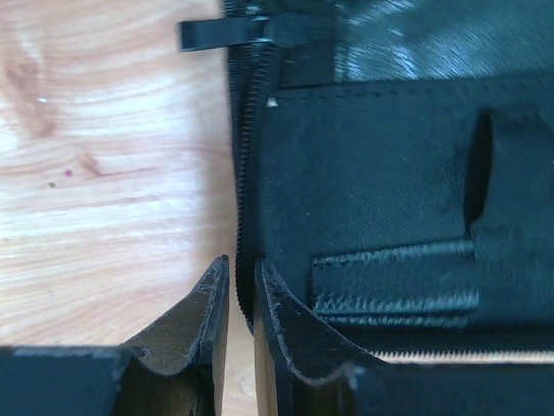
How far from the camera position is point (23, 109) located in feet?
0.460

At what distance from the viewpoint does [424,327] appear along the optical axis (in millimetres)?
156

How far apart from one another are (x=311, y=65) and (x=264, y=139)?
0.088ft

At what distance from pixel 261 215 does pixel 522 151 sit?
8.5cm

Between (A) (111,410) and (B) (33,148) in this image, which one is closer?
(A) (111,410)

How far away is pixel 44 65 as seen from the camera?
137mm

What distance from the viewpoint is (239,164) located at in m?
0.144

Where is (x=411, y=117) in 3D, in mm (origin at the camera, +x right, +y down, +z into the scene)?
(42, -28, 143)

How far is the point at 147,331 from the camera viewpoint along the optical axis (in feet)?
0.275

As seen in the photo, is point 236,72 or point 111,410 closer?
point 111,410

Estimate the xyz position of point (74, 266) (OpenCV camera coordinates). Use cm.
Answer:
(-7.4, 2.1, 15.5)

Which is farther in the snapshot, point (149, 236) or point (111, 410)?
point (149, 236)

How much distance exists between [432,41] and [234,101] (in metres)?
0.063

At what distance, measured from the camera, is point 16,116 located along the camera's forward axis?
14.1 cm

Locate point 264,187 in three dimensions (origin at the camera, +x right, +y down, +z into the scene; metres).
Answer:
(-0.004, -0.007, 0.145)

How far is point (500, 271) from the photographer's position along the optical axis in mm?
154

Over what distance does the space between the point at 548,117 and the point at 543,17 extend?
0.098 ft

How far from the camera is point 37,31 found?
13.4 centimetres

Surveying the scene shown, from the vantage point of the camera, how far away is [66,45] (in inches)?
5.34

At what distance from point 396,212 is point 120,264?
0.321 feet

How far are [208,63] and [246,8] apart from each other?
0.020 meters
